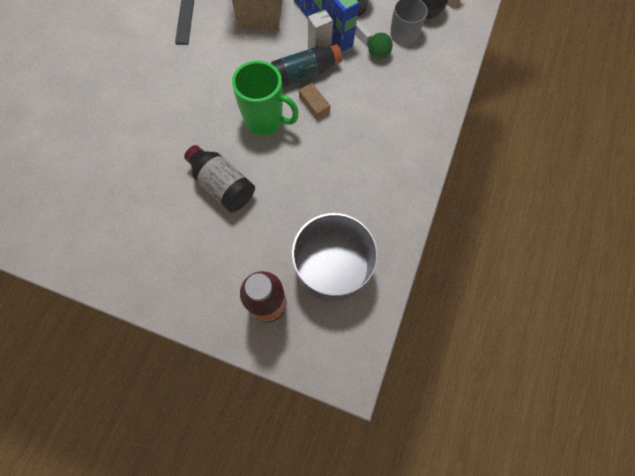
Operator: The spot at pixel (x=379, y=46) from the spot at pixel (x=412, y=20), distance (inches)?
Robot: 4
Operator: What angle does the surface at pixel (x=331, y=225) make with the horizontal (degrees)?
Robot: 87
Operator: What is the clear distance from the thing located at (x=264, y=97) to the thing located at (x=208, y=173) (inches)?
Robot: 3
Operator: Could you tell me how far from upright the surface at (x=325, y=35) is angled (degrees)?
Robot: 0
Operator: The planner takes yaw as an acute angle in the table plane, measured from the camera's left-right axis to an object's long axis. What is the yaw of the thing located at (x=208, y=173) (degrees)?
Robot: 43
